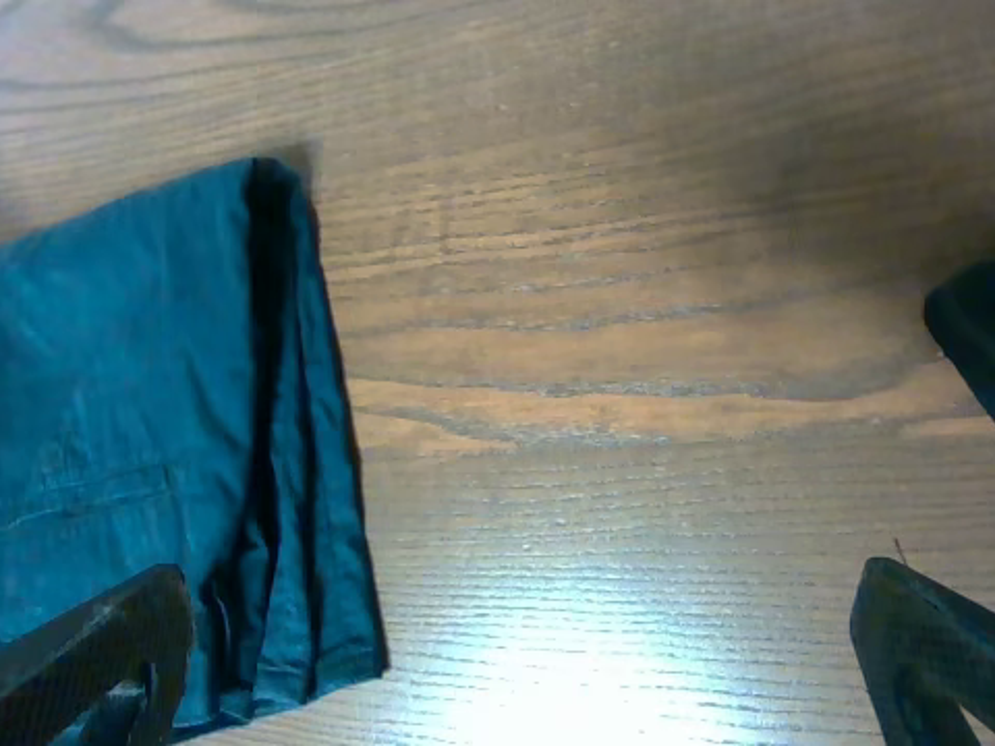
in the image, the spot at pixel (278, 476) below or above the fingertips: above
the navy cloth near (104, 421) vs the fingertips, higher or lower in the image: higher
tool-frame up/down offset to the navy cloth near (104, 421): down: 89 mm
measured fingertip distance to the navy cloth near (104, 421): 311 mm
